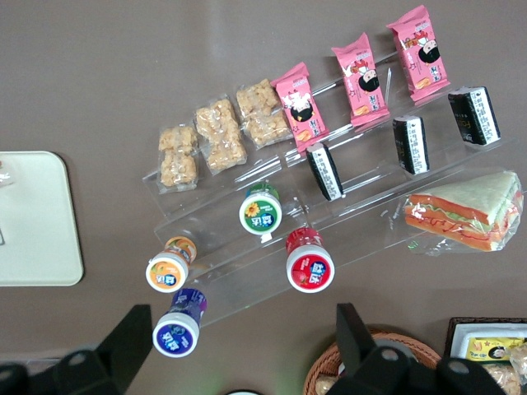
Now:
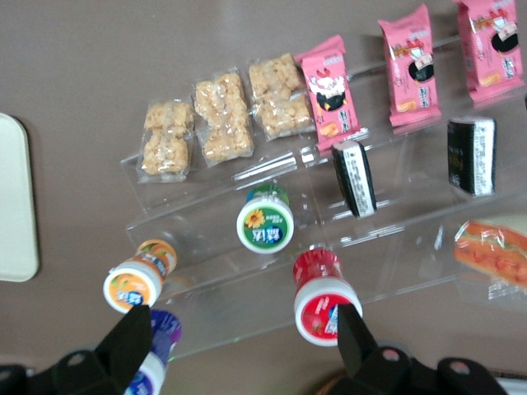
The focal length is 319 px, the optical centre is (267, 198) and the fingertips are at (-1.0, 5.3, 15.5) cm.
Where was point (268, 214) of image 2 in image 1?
[262, 205]
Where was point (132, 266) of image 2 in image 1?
[165, 255]
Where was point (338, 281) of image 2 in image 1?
[314, 245]
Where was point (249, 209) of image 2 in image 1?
[247, 203]
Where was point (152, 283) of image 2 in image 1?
[182, 267]
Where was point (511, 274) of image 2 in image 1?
[440, 227]
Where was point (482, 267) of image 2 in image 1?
[422, 226]
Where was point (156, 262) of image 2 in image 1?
[182, 252]
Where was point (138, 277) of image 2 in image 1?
[171, 263]
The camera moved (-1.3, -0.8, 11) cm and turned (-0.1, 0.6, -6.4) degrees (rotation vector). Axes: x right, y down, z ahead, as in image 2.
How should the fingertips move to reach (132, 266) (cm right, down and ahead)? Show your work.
Match in image 1: (165, 255)
Lens distortion: small
With the camera's turn undone = (165, 255) rotated by (0.1, -0.6, 6.4) degrees = (156, 243)
Parallax in x = 156 - 132 = 24 px
Pixels from centre = 156 - 267 = -111 px
Depth = (focal length * move right - pixels from centre * move ahead) / parallax = (319 * (-1.3) - (-111) * 11) / 24 = (-414.7 - (-1221)) / 24 = 806.3 / 24 = 33.6 cm
Right of the camera = (x - centre x) * depth / focal length = (132 - 267) * 33.6 / 319 = -14.2 cm
Down from the camera = (y - centre y) * depth / focal length = (266 - 198) * 33.6 / 319 = 7.2 cm
From the fingertips = (right, down, depth) - fingertips = (-14.2, 7.2, 33.6) - (-1.0, 5.3, 15.5) = (-13.2, 1.9, 18.1) cm
If I closed now, would that point be between the fingertips? no
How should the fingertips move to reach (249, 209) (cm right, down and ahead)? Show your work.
Match in image 1: (247, 203)
Lens distortion: small
With the camera's turn undone = (247, 203) rotated by (0.1, -0.6, 6.4) degrees = (243, 200)
Parallax in y = 200 - 209 = -9 px, too small to triangulate
Depth by eye ≈ 30.6 cm
Right of the camera = (x - centre x) * depth / focal length = (249 - 267) * 30.6 / 319 = -1.7 cm
Down from the camera = (y - centre y) * depth / focal length = (209 - 198) * 30.6 / 319 = 1.1 cm
From the fingertips = (right, down, depth) - fingertips = (-1.7, 1.1, 30.6) - (-1.0, 5.3, 15.5) = (-0.7, -4.2, 15.1) cm
If I closed now, would that point be between the fingertips? no
